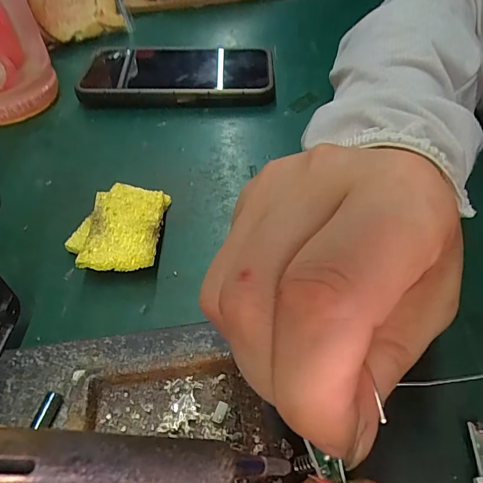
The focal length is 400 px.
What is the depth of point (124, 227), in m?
0.218
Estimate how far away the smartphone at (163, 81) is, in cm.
32.7
